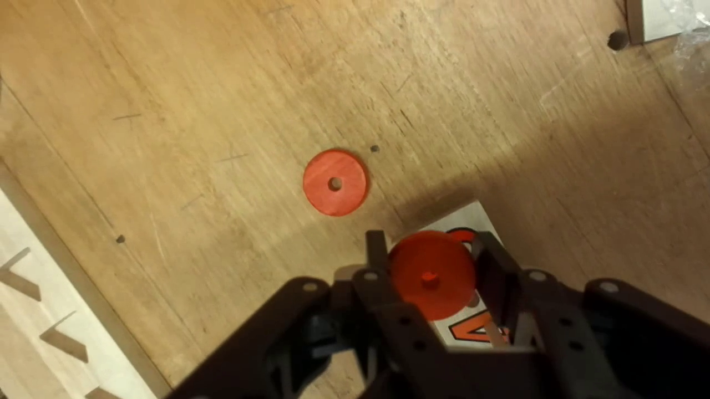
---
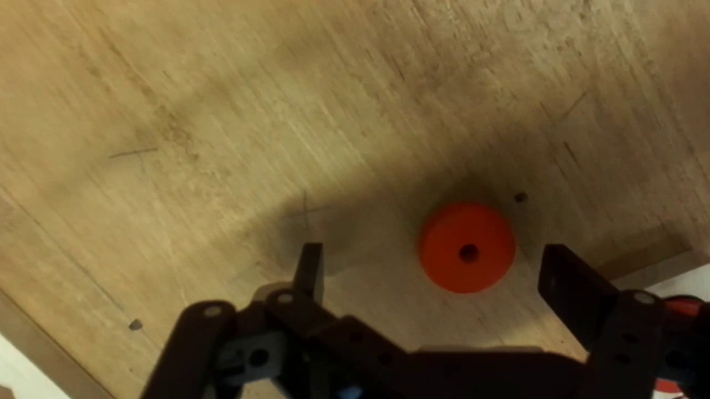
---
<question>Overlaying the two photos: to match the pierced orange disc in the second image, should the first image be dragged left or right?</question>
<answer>Right.</answer>
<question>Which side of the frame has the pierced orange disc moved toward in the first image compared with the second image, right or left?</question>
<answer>Left.</answer>
